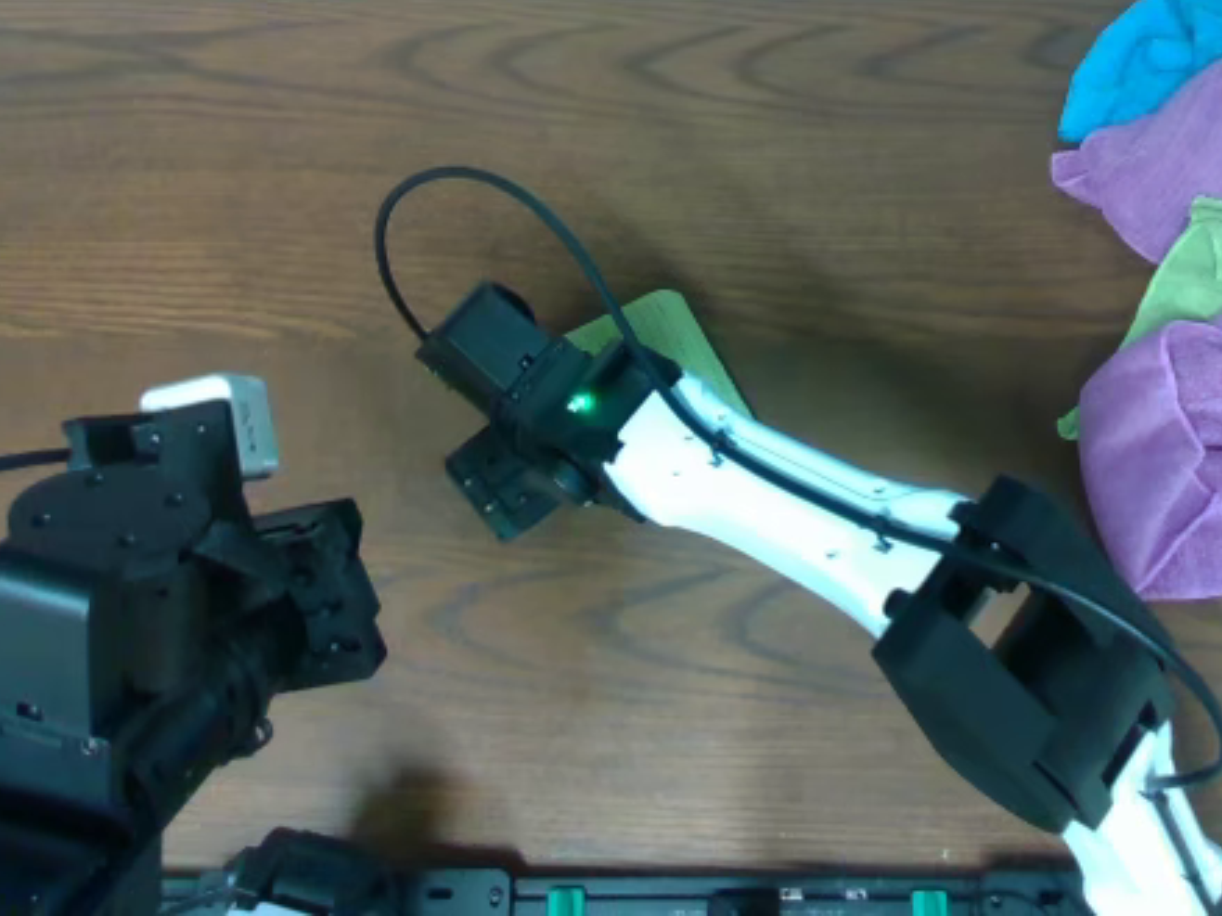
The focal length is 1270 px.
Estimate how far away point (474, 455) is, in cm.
77.4
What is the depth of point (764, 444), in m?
0.563
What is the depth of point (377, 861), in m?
0.705
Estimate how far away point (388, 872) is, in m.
0.725
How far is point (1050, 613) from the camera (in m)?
0.526
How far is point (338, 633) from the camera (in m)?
0.501
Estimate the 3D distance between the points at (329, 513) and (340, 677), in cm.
6.7
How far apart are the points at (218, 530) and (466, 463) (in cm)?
26.0
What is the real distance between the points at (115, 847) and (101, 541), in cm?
9.0
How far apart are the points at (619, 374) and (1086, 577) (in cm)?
24.5
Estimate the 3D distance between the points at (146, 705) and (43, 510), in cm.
6.9
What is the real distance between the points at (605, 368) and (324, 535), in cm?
18.3
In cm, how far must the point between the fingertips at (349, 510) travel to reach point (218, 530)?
8.5
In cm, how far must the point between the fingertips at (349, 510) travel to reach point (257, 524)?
8.6
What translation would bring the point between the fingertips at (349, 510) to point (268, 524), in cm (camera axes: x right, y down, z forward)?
-0.7, -0.1, -8.9
